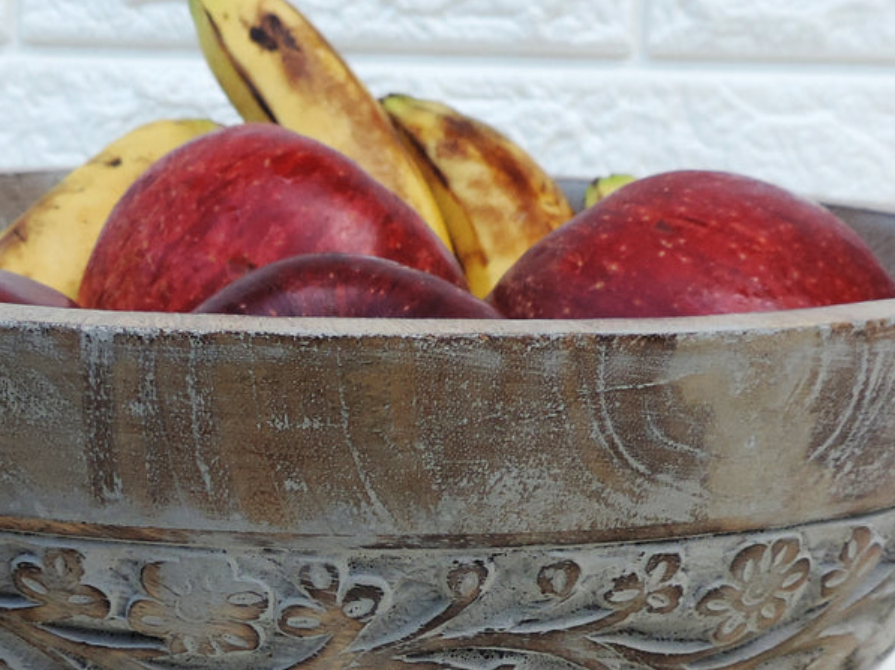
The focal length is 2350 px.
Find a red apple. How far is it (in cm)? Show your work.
Position in the image: (691, 255)
Opposite edges: (502, 276), (865, 246)
Apparent span = sqrt((865 - 502)^2 + (276 - 246)^2) = 364 px
True span ≈ 6.8 cm
Depth = focal length * true span / apparent span = 2350 * 6.8 / 364 = 43.9 cm
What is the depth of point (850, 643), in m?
0.420
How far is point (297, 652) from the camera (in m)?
0.379
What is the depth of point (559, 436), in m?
0.364
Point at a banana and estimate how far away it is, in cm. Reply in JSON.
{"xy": [299, 83], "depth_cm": 59.6}
